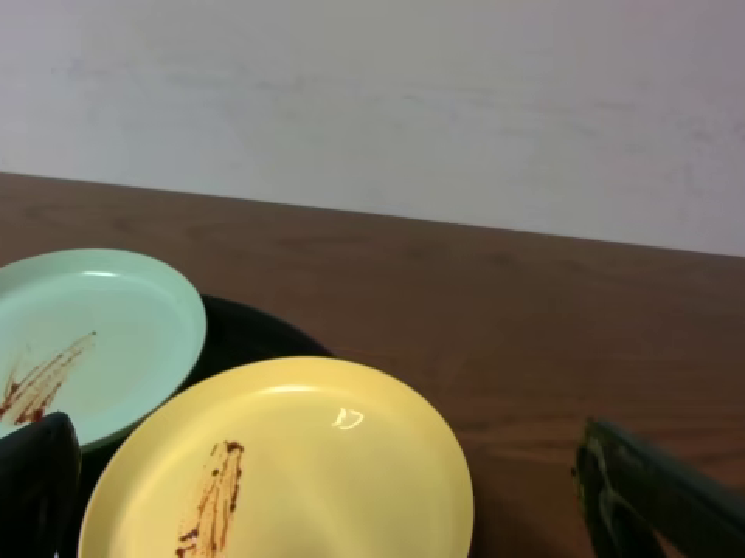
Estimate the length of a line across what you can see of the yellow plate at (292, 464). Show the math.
Actual size ≈ 18.1 cm
Edges: (114, 457), (463, 457)
Size in the image = 463 - 114 = 349 px
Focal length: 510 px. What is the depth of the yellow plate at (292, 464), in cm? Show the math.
Distance from the camera = focal length × actual size / size in the image = 510 × 18.1 / 349 = 26.4 cm
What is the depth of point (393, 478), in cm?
26.1
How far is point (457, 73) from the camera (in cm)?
52.4
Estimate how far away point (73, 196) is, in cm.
61.1
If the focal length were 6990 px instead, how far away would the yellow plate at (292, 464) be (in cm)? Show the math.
Distance from the camera = focal length × actual size / size in the image = 6990 × 18.1 / 349 = 362.5 cm
